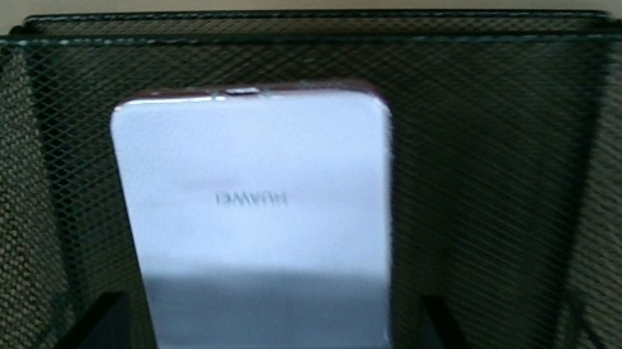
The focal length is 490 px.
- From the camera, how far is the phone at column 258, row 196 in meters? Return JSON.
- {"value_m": 0.129}
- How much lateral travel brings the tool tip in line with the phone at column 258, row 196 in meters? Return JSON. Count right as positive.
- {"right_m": -0.003}
